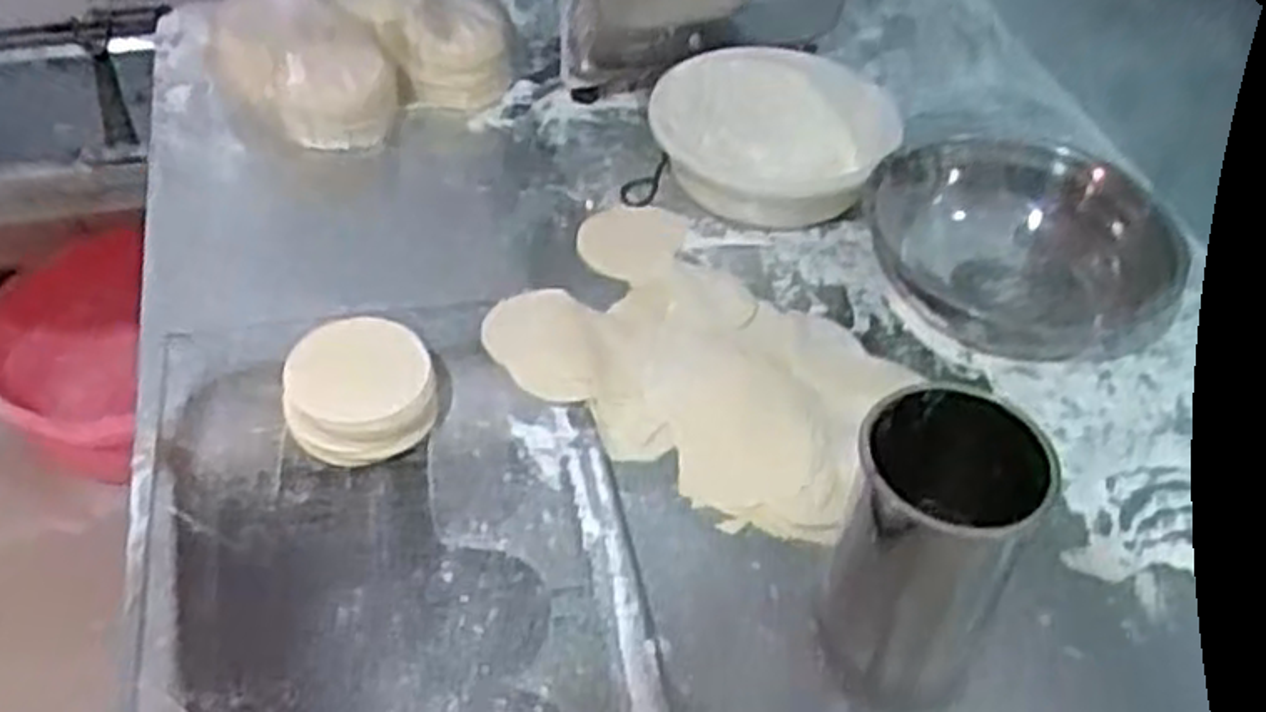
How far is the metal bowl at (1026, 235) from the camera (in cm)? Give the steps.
Edge pixels: (870, 231), (1190, 263)
Physical size ≈ 23.5 cm
Size in pixels = √((1190 - 870)² + (263 - 231)²) = 322 px
Focal length ≈ 1200 px
Depth = focal length · physical size / size in pixels = 1200 · 23.5 / 322 = 87.6 cm
